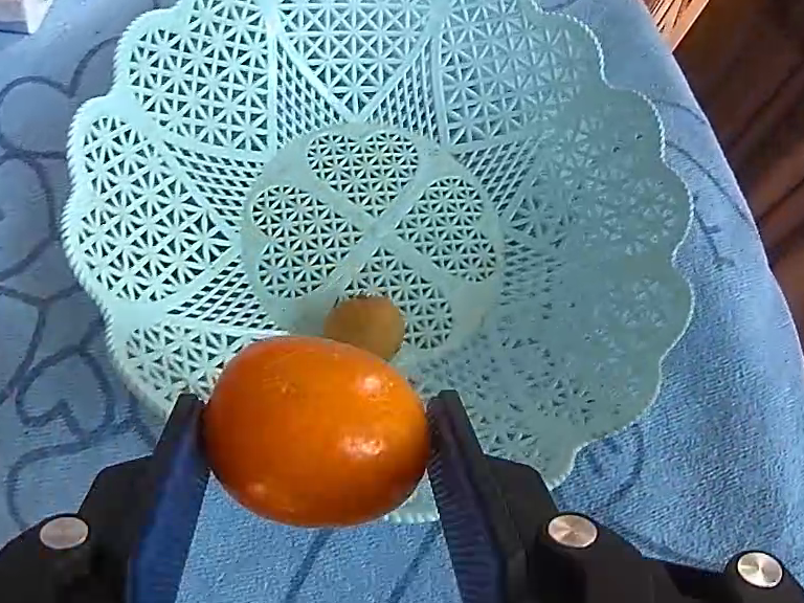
estimated depth of the orange fruit at pixel (314, 430):
103 mm
object width the orange fruit at pixel (314, 430):
39 mm
